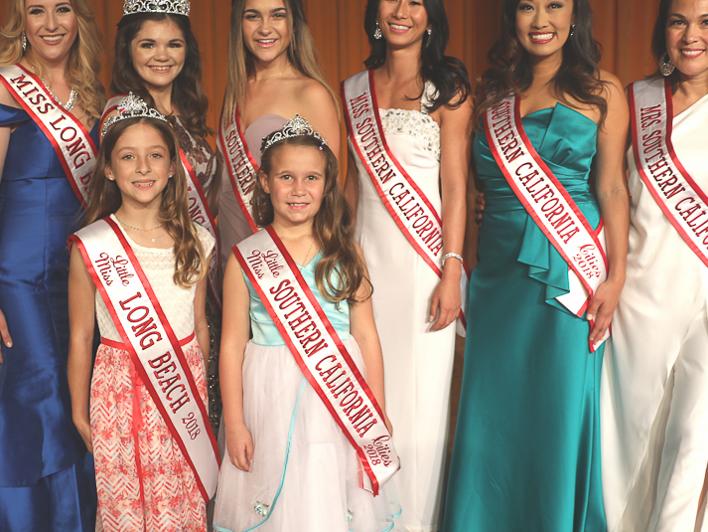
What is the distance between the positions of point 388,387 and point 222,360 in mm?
523

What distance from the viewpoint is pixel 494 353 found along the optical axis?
6.38ft

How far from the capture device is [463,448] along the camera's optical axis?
6.48ft

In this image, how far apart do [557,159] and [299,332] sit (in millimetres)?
689

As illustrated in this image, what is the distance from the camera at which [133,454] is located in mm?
1595

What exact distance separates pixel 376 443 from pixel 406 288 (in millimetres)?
427

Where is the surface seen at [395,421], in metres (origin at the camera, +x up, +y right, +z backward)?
(-0.37, 0.10, -2.00)

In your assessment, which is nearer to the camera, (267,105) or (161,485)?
(161,485)

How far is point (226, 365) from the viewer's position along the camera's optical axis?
160cm

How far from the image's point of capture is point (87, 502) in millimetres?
1739

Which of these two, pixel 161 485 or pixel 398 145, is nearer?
pixel 161 485

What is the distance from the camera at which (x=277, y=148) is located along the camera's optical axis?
164 centimetres

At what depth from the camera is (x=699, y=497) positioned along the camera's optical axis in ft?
5.99

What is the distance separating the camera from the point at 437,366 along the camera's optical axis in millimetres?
1989

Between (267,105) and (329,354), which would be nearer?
(329,354)

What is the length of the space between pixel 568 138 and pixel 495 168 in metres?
0.16

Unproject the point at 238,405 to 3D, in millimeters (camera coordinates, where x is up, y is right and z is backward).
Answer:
(-273, -226, -1607)

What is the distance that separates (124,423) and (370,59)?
1075mm

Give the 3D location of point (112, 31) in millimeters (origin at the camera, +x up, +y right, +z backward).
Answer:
(1560, -1605, -5418)

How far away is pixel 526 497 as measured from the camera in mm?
1939

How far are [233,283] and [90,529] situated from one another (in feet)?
2.10
